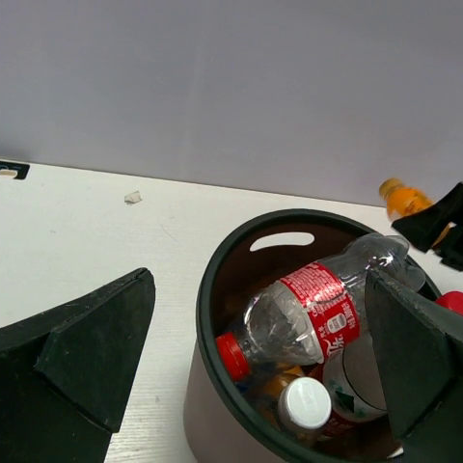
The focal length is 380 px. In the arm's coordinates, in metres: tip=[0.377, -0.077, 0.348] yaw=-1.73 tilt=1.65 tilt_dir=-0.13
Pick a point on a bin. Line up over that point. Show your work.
Bin: at (226, 431)
Spot straight below the gripper: (212, 370)
Gap right in the image ~ 0.023 m
Gap up in the image ~ -0.012 m
Image right, in the arm's axes = (cos(yaw), sin(yaw)) = (cos(-1.73), sin(-1.73)) = (-0.159, -0.987)
Image up, in the arm's axes = (-sin(yaw), cos(yaw)) = (0.987, -0.159)
Move = gap right * image right + gap up * image up = 0.023 * (-0.159, -0.987) + (-0.012) * (0.987, -0.159) = (-0.016, -0.021) m
Target = tip + move = (0.377, -0.077) + (-0.016, -0.021) = (0.361, -0.098) m
Length of the move = sqrt((-0.016)**2 + (-0.021)**2) = 0.026 m
Already lined up (within 0.02 m)? 0.026 >= 0.02, so no
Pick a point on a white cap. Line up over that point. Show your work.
White cap: at (305, 404)
Spot straight below the gripper: (212, 370)
Gap right in the image ~ 0.062 m
Gap up in the image ~ -0.005 m
Image right, in the arm's axes = (cos(yaw), sin(yaw)) = (cos(-1.73), sin(-1.73)) = (-0.159, -0.987)
Image up, in the arm's axes = (-sin(yaw), cos(yaw)) = (0.987, -0.159)
Move = gap right * image right + gap up * image up = 0.062 * (-0.159, -0.987) + (-0.005) * (0.987, -0.159) = (-0.015, -0.060) m
Target = tip + move = (0.377, -0.077) + (-0.015, -0.060) = (0.362, -0.137) m
Length of the move = sqrt((-0.015)**2 + (-0.060)**2) = 0.062 m
Already lined up (within 0.02 m)? 0.062 >= 0.02, so no
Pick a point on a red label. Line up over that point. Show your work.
Red label: at (320, 291)
Spot straight below the gripper: (212, 370)
Gap right in the image ~ 0.059 m
Gap up in the image ~ 0.052 m
Image right, in the arm's axes = (cos(yaw), sin(yaw)) = (cos(-1.73), sin(-1.73)) = (-0.159, -0.987)
Image up, in the arm's axes = (-sin(yaw), cos(yaw)) = (0.987, -0.159)
Move = gap right * image right + gap up * image up = 0.059 * (-0.159, -0.987) + 0.052 * (0.987, -0.159) = (0.042, -0.067) m
Target = tip + move = (0.377, -0.077) + (0.042, -0.067) = (0.419, -0.144) m
Length of the move = sqrt(0.042**2 + (-0.067)**2) = 0.079 m
Already lined up (within 0.02 m)? 0.079 >= 0.02, so no
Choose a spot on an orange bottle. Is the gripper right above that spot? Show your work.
Orange bottle: at (404, 200)
Spot straight below the gripper: (212, 370)
Gap right in the image ~ 0.258 m
Gap up in the image ~ 0.324 m
Image right, in the arm's axes = (cos(yaw), sin(yaw)) = (cos(-1.73), sin(-1.73)) = (-0.159, -0.987)
Image up, in the arm's axes = (-sin(yaw), cos(yaw)) = (0.987, -0.159)
Move = gap right * image right + gap up * image up = 0.258 * (-0.159, -0.987) + 0.324 * (0.987, -0.159) = (0.279, -0.306) m
Target = tip + move = (0.377, -0.077) + (0.279, -0.306) = (0.656, -0.383) m
Length of the move = sqrt(0.279**2 + (-0.306)**2) = 0.414 m
Lined up (within 0.02 m)? 0.414 >= 0.02, so no
